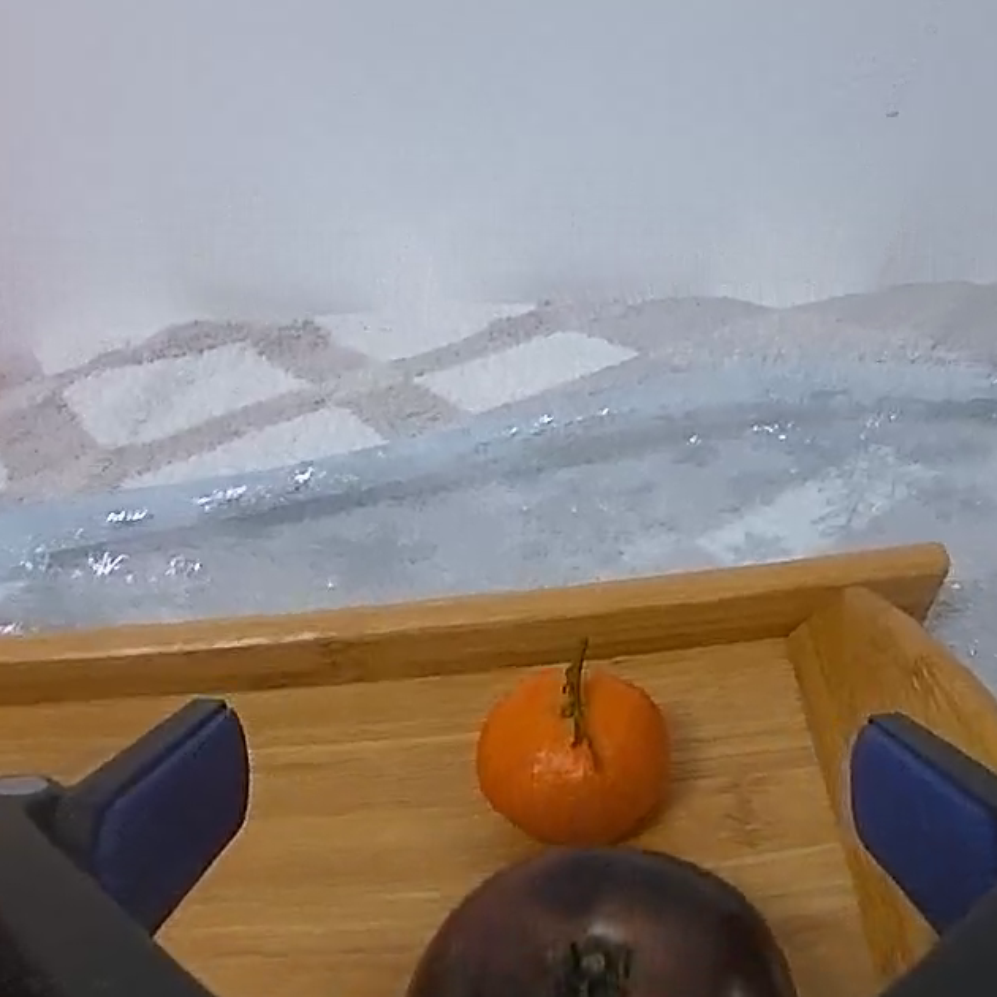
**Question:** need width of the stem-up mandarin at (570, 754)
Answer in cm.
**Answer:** 4.2 centimeters

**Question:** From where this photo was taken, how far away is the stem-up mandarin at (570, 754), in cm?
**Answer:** 23.4 centimeters

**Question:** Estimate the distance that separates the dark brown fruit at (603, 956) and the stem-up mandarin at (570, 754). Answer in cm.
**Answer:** 6.7 centimeters

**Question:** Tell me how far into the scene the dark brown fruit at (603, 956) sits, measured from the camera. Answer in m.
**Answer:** 0.169 meters

